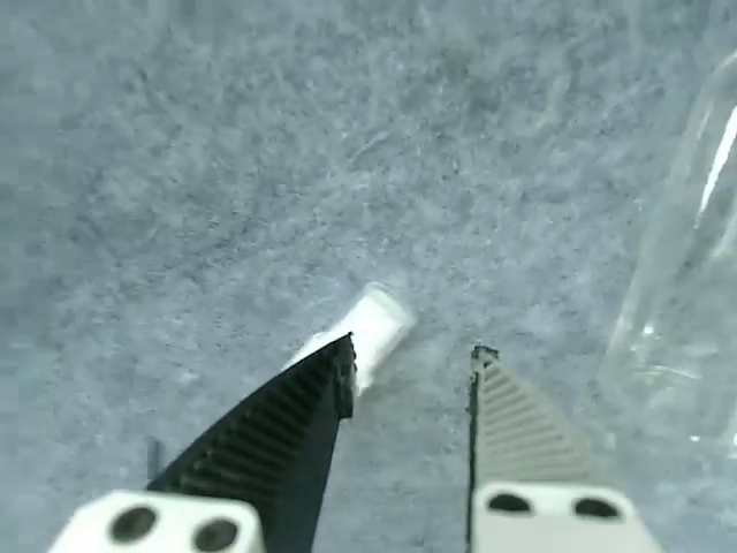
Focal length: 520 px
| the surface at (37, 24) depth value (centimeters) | 13.2 |
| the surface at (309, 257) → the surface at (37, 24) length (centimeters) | 9.2 |
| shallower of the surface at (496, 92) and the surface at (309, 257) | surface at (496, 92) |
